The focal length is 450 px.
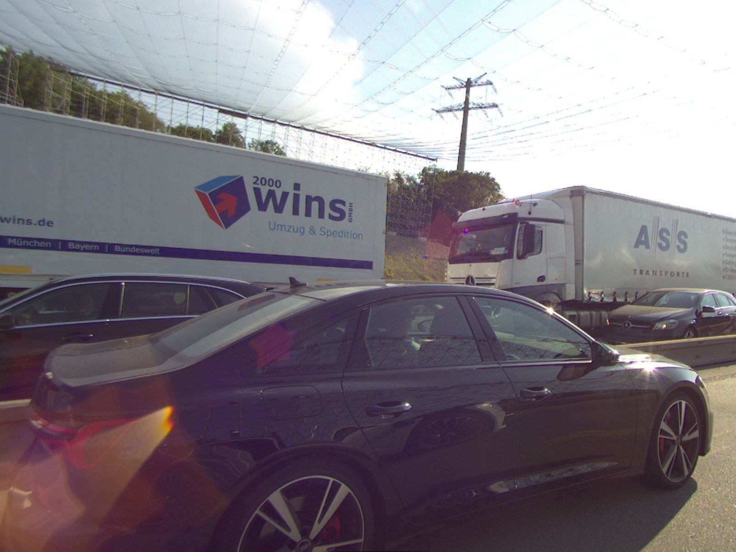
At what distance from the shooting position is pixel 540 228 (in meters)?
11.4

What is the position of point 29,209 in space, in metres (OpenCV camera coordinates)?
(-4.82, -0.91, 6.62)

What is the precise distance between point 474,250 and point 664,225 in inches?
295

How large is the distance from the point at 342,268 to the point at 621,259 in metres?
8.87

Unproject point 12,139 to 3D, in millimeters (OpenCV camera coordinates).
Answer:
(-4960, -1830, 6496)

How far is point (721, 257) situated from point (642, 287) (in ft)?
18.7

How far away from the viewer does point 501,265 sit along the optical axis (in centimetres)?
1081

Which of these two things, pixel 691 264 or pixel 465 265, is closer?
pixel 465 265

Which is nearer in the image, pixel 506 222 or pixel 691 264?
pixel 506 222

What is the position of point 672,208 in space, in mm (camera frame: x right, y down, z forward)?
(10132, -2167, 14779)

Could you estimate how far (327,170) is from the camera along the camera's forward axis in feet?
29.2

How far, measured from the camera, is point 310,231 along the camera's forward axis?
8.76 metres

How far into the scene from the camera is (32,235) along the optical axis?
6.62m

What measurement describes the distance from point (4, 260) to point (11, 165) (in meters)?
1.27

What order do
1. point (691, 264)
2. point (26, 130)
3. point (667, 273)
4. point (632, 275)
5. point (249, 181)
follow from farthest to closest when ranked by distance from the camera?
point (691, 264)
point (667, 273)
point (632, 275)
point (249, 181)
point (26, 130)

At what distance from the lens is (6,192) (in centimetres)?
648

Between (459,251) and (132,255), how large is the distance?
7795mm

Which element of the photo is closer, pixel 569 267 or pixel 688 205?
pixel 569 267

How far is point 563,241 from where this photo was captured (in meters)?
11.8

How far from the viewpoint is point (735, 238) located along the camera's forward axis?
1721 cm

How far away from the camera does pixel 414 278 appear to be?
253 ft

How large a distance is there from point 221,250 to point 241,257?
0.36 m

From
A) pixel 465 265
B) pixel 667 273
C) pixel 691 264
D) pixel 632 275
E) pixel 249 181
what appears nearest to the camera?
pixel 249 181
